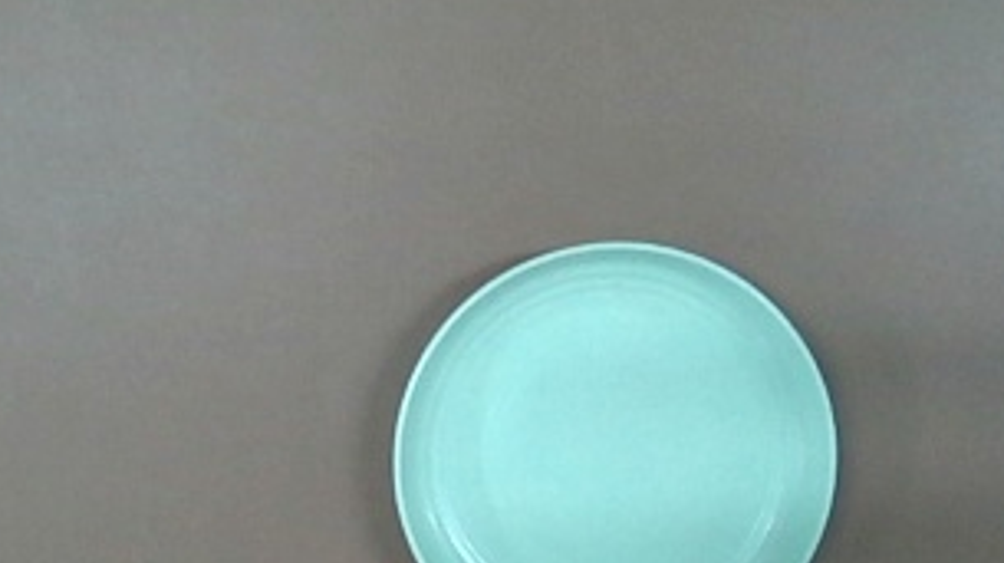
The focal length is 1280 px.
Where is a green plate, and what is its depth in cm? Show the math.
Position in the image: (617, 462)
Edge pixels: (393, 460), (837, 460)
Size in the image = 837 - 393 = 444 px
True size ~ 20.0 cm
Distance = focal length * true size / size in the image = 1280 * 20.0 / 444 = 57.7 cm
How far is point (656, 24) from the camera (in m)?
0.573
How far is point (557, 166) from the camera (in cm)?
58.2
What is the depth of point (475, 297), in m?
0.561
